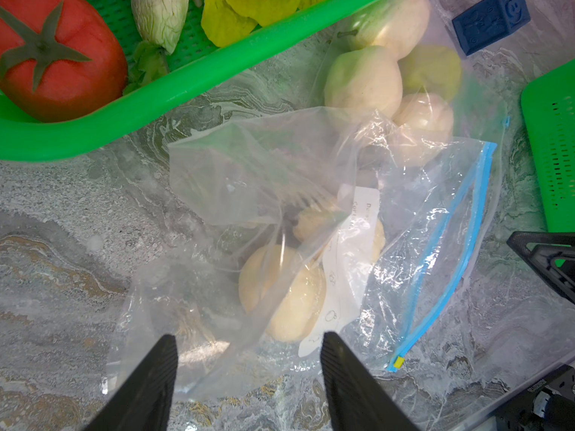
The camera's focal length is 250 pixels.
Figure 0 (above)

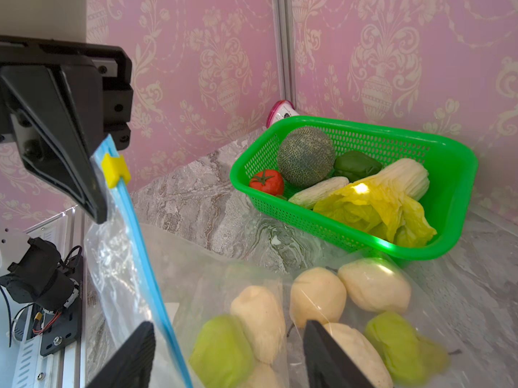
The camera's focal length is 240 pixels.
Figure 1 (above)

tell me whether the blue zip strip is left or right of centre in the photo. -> left
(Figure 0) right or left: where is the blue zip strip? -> right
